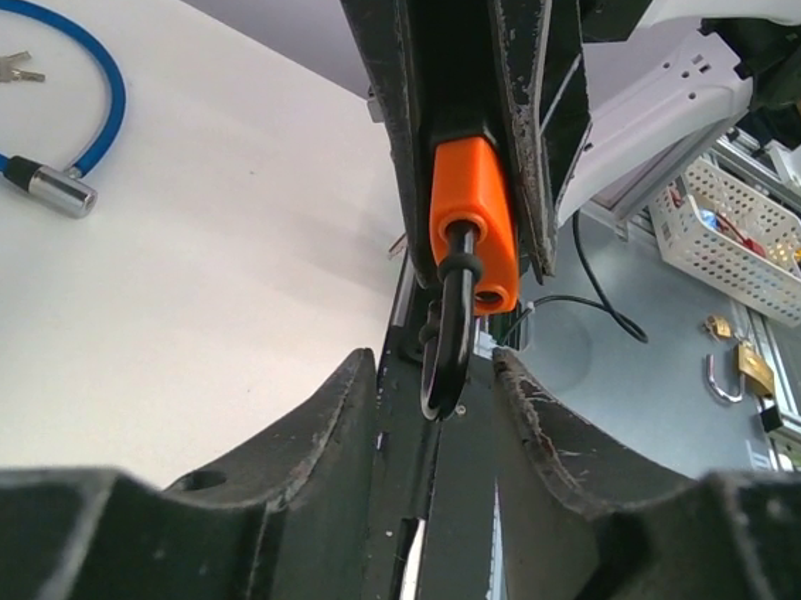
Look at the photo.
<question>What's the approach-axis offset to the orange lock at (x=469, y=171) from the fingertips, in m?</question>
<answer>0.035 m</answer>
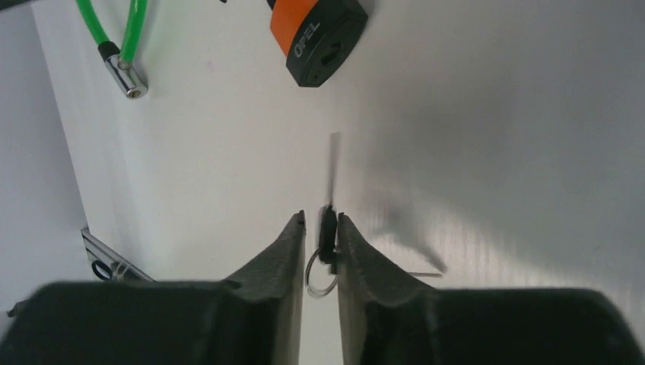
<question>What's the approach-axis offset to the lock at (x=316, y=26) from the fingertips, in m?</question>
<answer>0.066 m</answer>
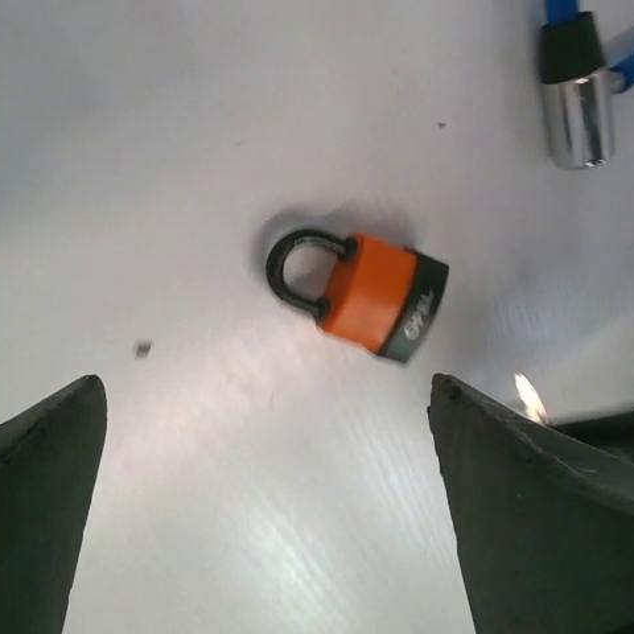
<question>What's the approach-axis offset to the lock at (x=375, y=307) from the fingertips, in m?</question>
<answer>0.061 m</answer>
